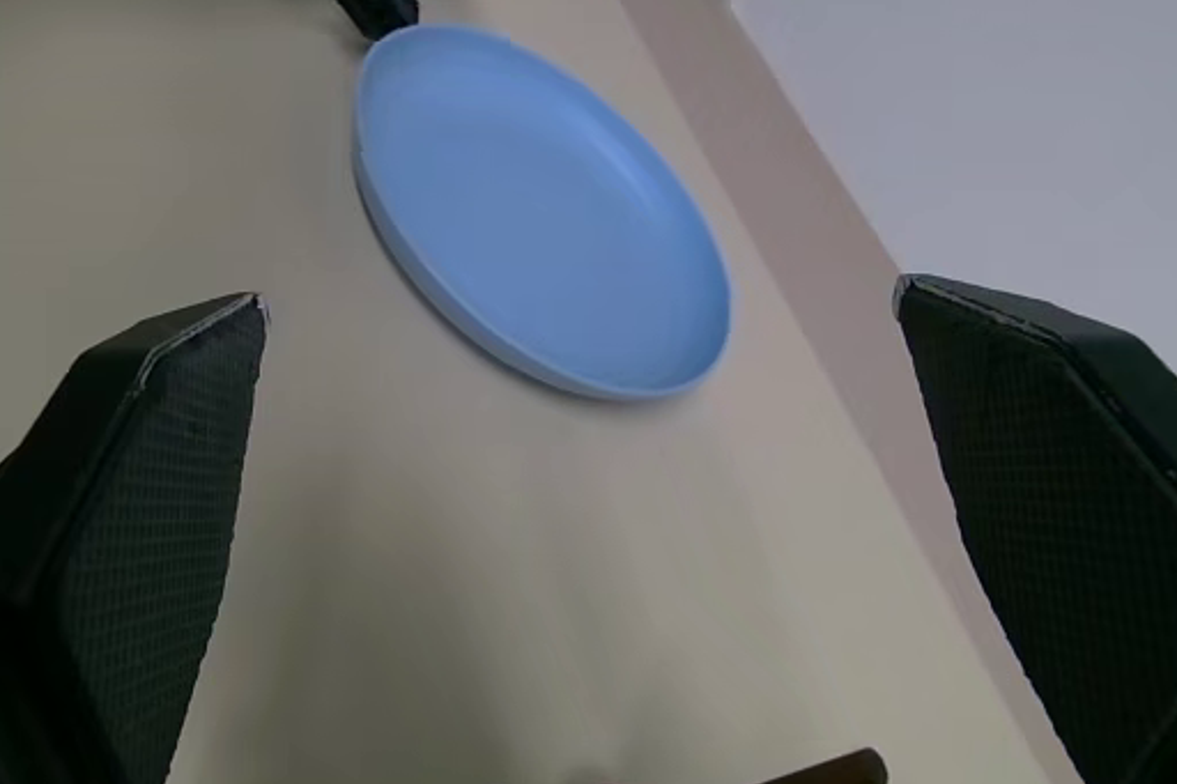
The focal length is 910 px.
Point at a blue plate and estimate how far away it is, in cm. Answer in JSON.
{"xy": [506, 249], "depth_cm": 36.3}
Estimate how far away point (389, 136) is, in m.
0.359
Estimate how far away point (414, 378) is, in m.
0.299
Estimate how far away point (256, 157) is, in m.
0.318
